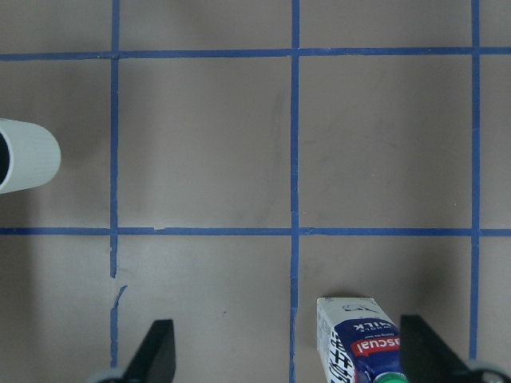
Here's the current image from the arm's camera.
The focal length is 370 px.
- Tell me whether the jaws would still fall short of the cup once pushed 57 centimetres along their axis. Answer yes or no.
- No
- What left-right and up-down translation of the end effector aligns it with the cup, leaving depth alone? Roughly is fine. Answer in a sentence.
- Relative to where the gripper currently aims, the cup lies 26 centimetres left and 8 centimetres up.
